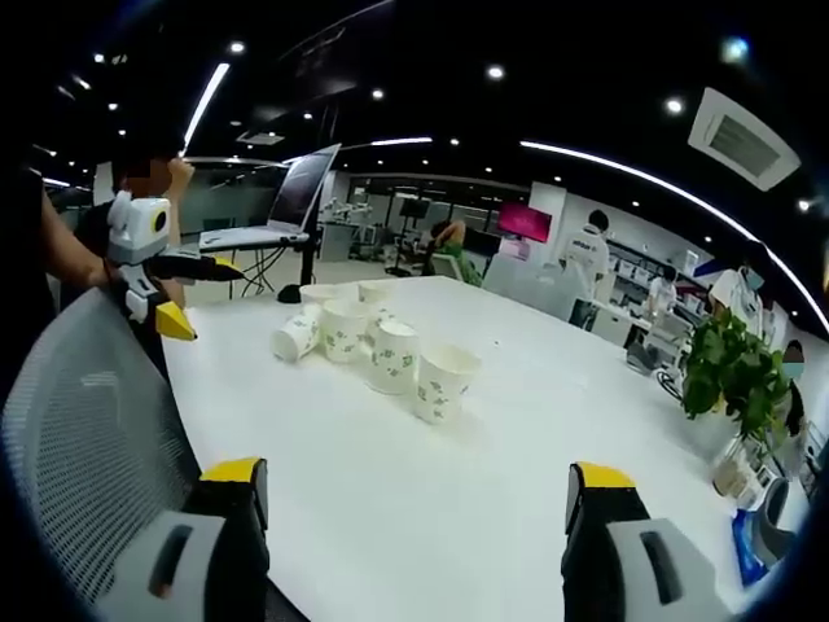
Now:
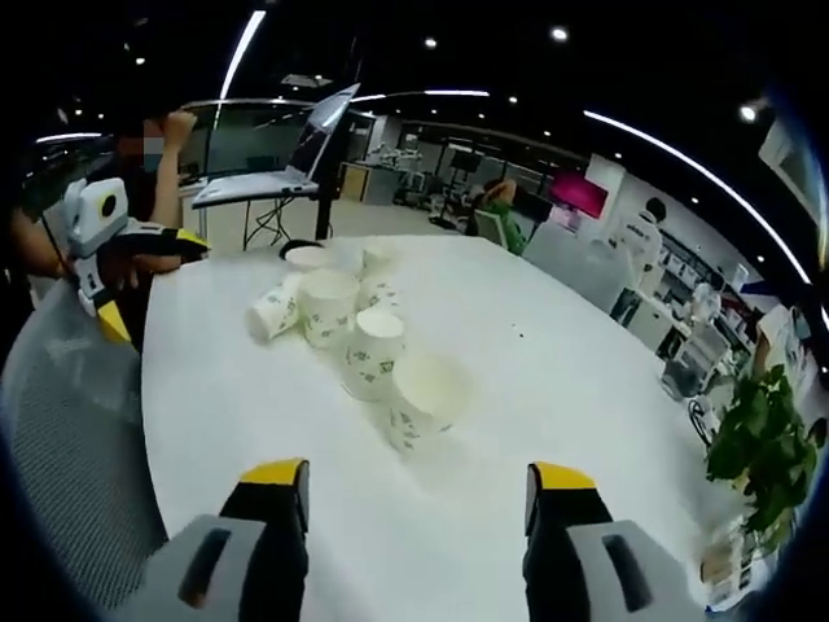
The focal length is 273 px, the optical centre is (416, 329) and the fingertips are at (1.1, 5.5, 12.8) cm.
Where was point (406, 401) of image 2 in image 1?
[435, 368]
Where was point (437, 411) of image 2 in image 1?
[460, 370]
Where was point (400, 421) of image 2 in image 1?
[431, 390]
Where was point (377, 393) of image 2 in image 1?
[400, 387]
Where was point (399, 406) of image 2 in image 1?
[429, 377]
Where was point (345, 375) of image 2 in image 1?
[370, 378]
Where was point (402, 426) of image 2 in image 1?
[432, 395]
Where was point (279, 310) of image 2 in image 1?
[305, 332]
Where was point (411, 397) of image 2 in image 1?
[439, 364]
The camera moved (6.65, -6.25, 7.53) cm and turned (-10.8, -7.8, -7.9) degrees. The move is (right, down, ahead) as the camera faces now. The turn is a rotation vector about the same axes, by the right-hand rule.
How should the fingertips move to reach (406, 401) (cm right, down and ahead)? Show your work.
Match in image 1: (435, 368)
Lens distortion: small
With the camera's turn undone = (435, 368) rotated by (10.8, 7.8, 7.9) degrees = (470, 321)
Parallax in y = 321 - 401 = -80 px
Pixels from centre = 321 - 329 = -8 px
Depth = (focal length · move down - pixels from centre · move ahead) / parallax = (273 · (-6.25) - (-8) · 7.53) / (-80) = (-1706.25 - (-60.24)) / (-80) = -1646.01 / (-80) = 20.6 cm
Right of the camera = (x - centre x) · depth / focal length = (406 - 416) · 20.6 / 273 = -0.8 cm
Down from the camera = (y - centre y) · depth / focal length = (401 - 329) · 20.6 / 273 = 5.4 cm
Offset = (right, down, depth) - fingertips = (-0.8, 5.4, 20.6) - (1.1, 5.5, 12.8) = (-1.9, -0.1, 7.8) cm
Would closing now pinch that exact spot? no
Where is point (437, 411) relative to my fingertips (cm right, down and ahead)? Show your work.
Match in image 1: (460, 370)
Lens distortion: small
With the camera's turn undone = (460, 370) rotated by (10.8, 7.8, 7.9) degrees = (496, 327)
Parallax in y = 327 - 411 = -84 px
Pixels from centre = 327 - 329 = -2 px
Depth = (focal length · move down - pixels from centre · move ahead) / parallax = (273 · (-6.25) - (-2) · 7.53) / (-84) = (-1706.25 - (-15.06)) / (-84) = -1691.19 / (-84) = 20.1 cm
Right of the camera ≈ 1.6 cm
Down from the camera ≈ 6.2 cm
Offset = (right, down, depth) - fingertips = (1.6, 6.2, 20.1) - (1.1, 5.5, 12.8) = (0.5, 0.7, 7.3) cm
Would closing now pinch that exact spot? no
